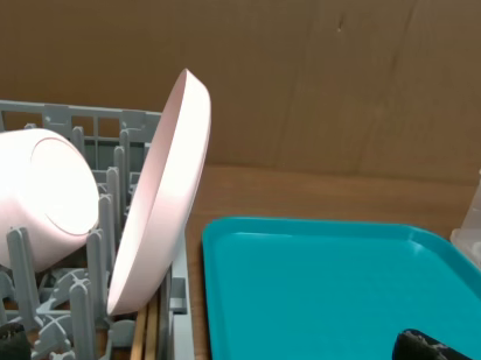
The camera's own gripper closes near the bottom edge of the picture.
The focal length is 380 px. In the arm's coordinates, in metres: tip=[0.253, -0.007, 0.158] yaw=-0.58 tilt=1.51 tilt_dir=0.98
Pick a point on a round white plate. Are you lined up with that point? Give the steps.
Round white plate: pixel (172, 168)
Going straight down, the gripper lands: below the picture
Offset right in the picture ≈ -0.021 m
Offset up in the picture ≈ 0.119 m
Picture right, in the arm's axes = (cos(yaw), sin(yaw)) = (cos(-0.58), sin(-0.58)) = (0.836, -0.548)
Picture up, in the arm's axes = (-sin(yaw), cos(yaw)) = (0.548, 0.836)
Move = offset right × picture right + offset up × picture up = -0.021 × (0.836, -0.548) + 0.119 × (0.548, 0.836) = (0.048, 0.111) m
New position = tip + move = (0.253, -0.007) + (0.048, 0.111) = (0.301, 0.104) m
Distance to move = √(0.048² + 0.111²) = 0.121 m
Lined up (within 0.02 m)? 0.121 ≥ 0.02, so no
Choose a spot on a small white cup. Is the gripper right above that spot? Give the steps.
Small white cup: pixel (23, 182)
Going straight down, the gripper lands: below the picture
Offset right in the picture ≈ -0.125 m
Offset up in the picture ≈ 0.172 m
Picture right, in the arm's axes = (cos(yaw), sin(yaw)) = (cos(-0.58), sin(-0.58)) = (0.836, -0.548)
Picture up, in the arm's axes = (-sin(yaw), cos(yaw)) = (0.548, 0.836)
Move = offset right × picture right + offset up × picture up = -0.125 × (0.836, -0.548) + 0.172 × (0.548, 0.836) = (-0.010, 0.212) m
New position = tip + move = (0.253, -0.007) + (-0.010, 0.212) = (0.243, 0.205) m
Distance to move = √((-0.010)² + 0.212²) = 0.212 m
Lined up (within 0.02 m)? 0.212 ≥ 0.02, so no
